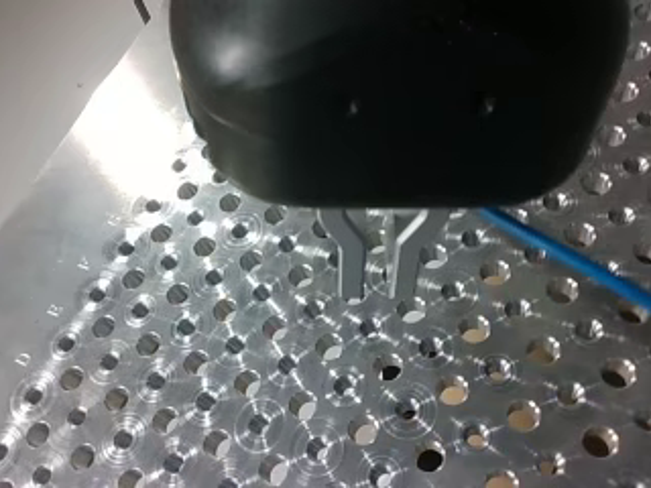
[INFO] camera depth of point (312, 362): 19.2 cm.
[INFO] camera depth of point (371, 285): 20.1 cm.
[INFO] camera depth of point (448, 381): 18.0 cm.
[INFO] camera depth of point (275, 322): 20.3 cm.
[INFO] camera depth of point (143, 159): 25.5 cm.
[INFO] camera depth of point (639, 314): 17.7 cm.
